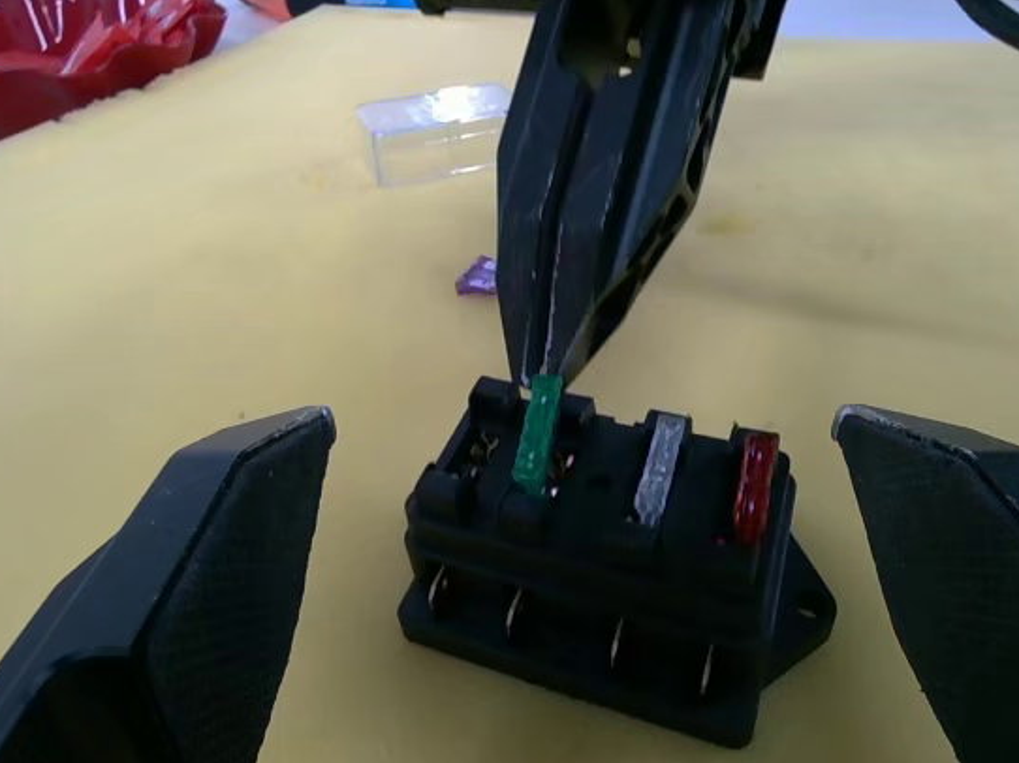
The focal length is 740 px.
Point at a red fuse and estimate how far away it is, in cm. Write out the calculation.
Position in the image: (754, 483)
Opposite edges: (744, 544), (763, 433)
Span in the image = sqrt((763 - 744)^2 + (544 - 433)^2) = 113 px
True span ≈ 1.9 cm
Distance from the camera = focal length * true span / span in the image = 740 * 1.9 / 113 = 12.4 cm
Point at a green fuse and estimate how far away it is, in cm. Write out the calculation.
Position in the image: (538, 436)
Opposite edges: (527, 492), (547, 375)
Span in the image = sqrt((547 - 527)^2 + (492 - 375)^2) = 119 px
True span ≈ 2.0 cm
Distance from the camera = focal length * true span / span in the image = 740 * 2.0 / 119 = 12.4 cm
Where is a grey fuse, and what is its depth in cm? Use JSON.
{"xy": [660, 468], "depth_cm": 12.3}
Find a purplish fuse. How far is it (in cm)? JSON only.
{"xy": [476, 275], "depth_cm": 23.2}
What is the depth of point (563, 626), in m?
0.132
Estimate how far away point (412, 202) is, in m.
0.281
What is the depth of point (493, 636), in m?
0.132
